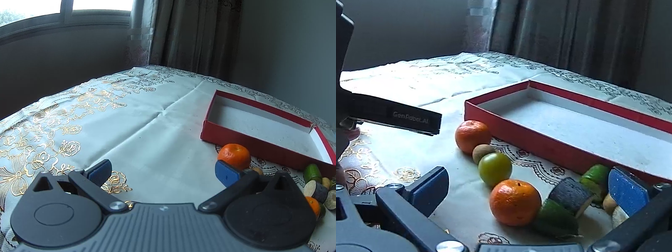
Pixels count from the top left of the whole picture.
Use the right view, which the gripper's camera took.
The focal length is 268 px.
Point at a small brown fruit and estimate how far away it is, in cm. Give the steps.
Location: (483, 149)
Edge pixels: (472, 158), (491, 145)
Size in the image = √((491 − 472)² + (158 − 145)²) = 23 px
Real size ≈ 2.5 cm
Depth = focal length × real size ÷ size in the image = 268 × 2.5 ÷ 23 = 29.1 cm
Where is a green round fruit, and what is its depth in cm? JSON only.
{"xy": [495, 169], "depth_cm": 25.6}
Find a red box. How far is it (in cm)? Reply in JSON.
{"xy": [578, 154], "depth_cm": 29.3}
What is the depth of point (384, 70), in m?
0.568
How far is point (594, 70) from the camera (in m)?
1.273
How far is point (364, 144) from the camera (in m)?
0.275
